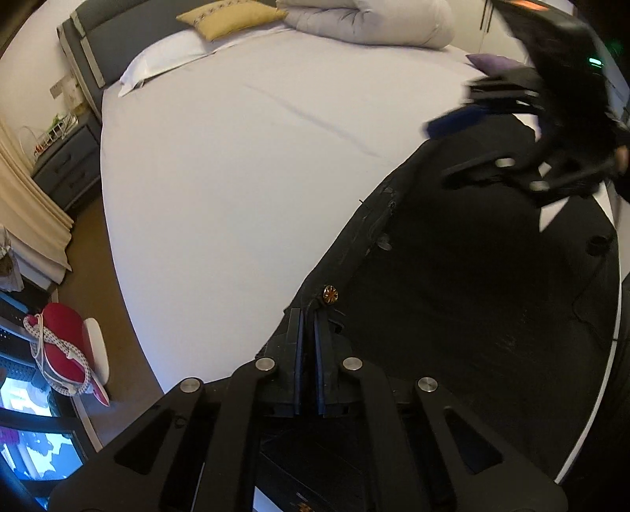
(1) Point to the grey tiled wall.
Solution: not in this picture
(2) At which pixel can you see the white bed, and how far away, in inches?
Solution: (x=244, y=166), 13.6 inches
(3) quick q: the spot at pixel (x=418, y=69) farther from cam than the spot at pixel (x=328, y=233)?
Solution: yes
